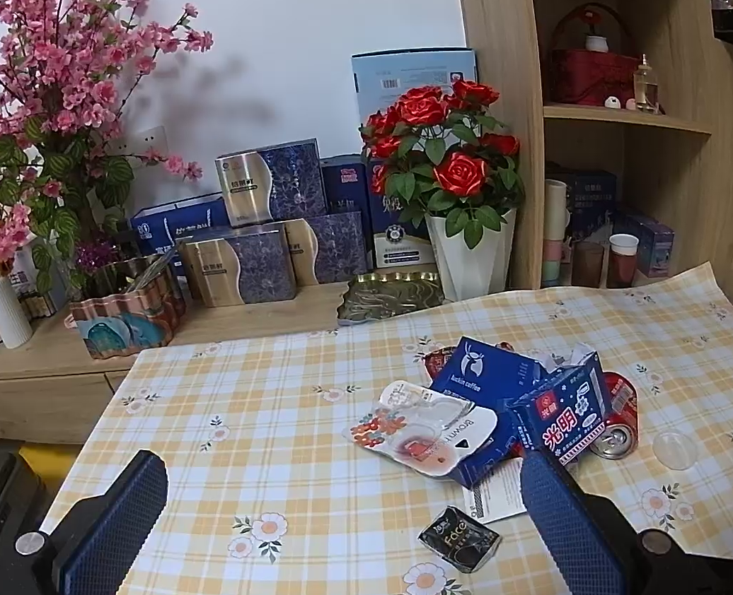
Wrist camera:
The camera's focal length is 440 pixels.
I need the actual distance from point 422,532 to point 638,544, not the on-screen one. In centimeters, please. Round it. Best guess: 35cm.
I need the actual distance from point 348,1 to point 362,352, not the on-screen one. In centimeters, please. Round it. Best guess: 80cm.
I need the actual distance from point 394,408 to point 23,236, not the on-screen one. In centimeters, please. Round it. Best guess: 69cm.
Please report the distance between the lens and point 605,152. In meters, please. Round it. Estimated at 0.98m.
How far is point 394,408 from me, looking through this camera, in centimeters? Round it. 51cm, roughly.
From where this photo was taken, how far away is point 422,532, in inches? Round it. I'd estimate 14in.
